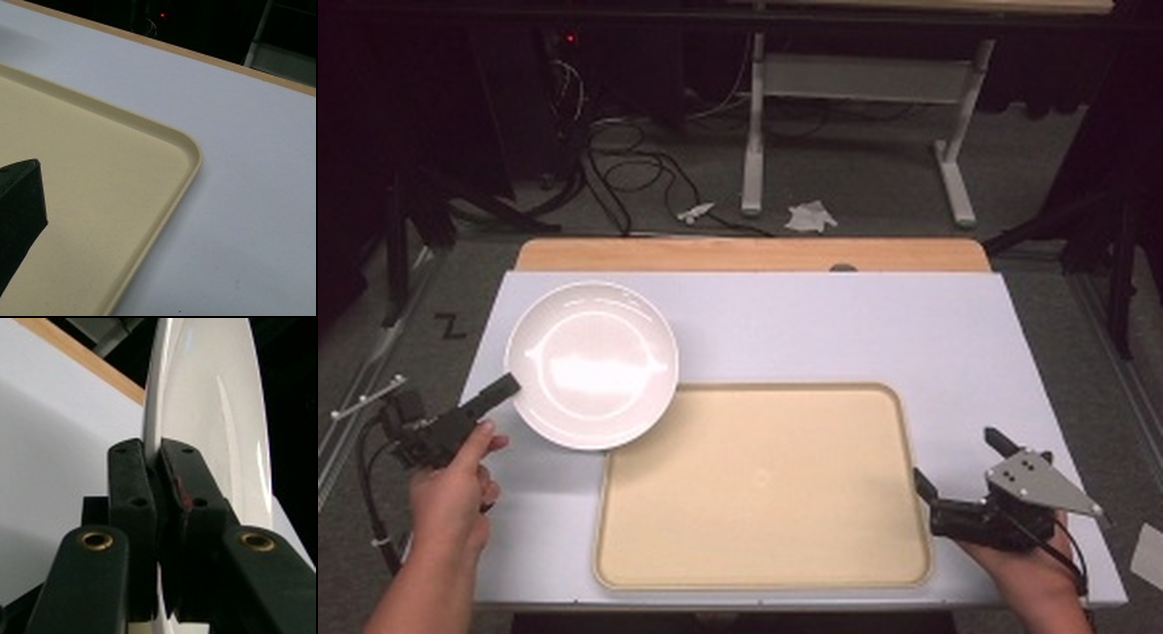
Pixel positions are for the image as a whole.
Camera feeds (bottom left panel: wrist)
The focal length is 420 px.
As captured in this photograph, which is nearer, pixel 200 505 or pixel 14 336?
pixel 200 505

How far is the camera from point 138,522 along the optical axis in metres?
0.082

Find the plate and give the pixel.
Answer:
[206,388]

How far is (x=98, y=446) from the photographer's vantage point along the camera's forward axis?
0.345m

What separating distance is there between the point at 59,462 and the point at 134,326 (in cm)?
160.9

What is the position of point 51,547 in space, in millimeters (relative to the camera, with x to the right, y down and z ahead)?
(-60, 40, 232)

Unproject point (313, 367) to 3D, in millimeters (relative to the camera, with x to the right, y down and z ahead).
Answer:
(548, -390, 1555)

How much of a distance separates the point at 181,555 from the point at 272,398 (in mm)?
1597

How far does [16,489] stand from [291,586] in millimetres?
199

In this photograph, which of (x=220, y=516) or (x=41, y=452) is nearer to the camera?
(x=220, y=516)

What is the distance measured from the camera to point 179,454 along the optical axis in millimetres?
108

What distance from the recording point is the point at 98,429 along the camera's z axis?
0.364 m

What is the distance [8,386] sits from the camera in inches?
11.17

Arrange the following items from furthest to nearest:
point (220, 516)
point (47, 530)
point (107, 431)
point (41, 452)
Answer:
point (107, 431)
point (41, 452)
point (47, 530)
point (220, 516)

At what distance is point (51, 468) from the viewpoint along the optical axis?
274 millimetres

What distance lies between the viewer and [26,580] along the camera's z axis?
0.204 meters

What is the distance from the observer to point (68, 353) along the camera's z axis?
1.500 feet

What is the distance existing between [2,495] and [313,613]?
0.196 m
